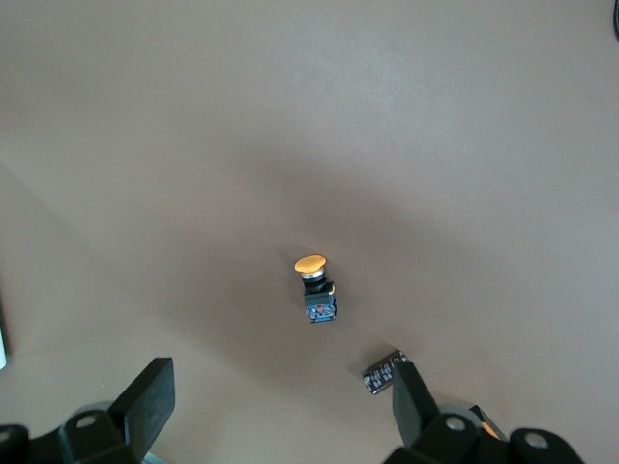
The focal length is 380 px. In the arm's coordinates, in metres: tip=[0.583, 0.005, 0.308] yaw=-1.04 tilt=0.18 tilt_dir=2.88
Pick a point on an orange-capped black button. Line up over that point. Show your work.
Orange-capped black button: at (315, 285)
Where the gripper would land: (333, 221)
Gap right in the image: about -0.020 m
Gap up in the image: about -0.075 m
Image right, in the arm's axes = (cos(yaw), sin(yaw)) = (cos(-1.04), sin(-1.04)) = (0.506, -0.862)
Image up, in the arm's axes = (-sin(yaw), cos(yaw)) = (0.862, 0.506)
Move = gap right * image right + gap up * image up = -0.020 * (0.506, -0.862) + (-0.075) * (0.862, 0.506) = (-0.075, -0.021) m
Goal = tip + move = (0.583, 0.005) + (-0.075, -0.021) = (0.508, -0.016) m
Length of the move = sqrt((-0.075)^2 + (-0.021)^2) = 0.078 m
Lined up before the move (within 0.02 m)? 0.078 >= 0.02, so no
